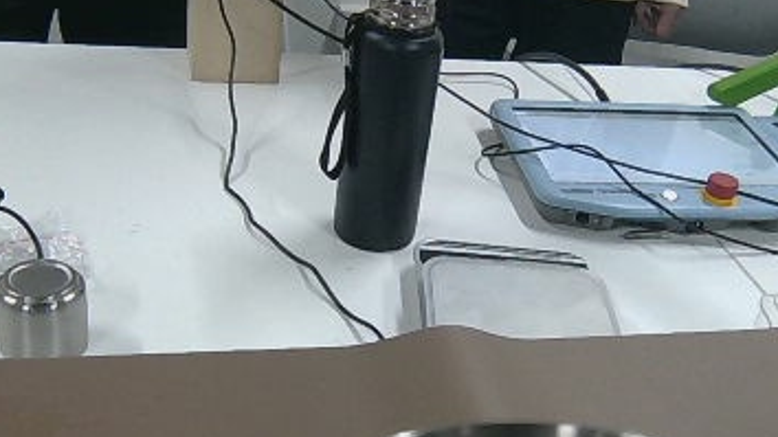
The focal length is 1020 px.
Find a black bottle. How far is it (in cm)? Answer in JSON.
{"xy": [394, 47], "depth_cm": 75.6}
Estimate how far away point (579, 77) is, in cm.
120.3
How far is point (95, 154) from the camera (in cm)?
91.9
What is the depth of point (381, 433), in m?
0.514
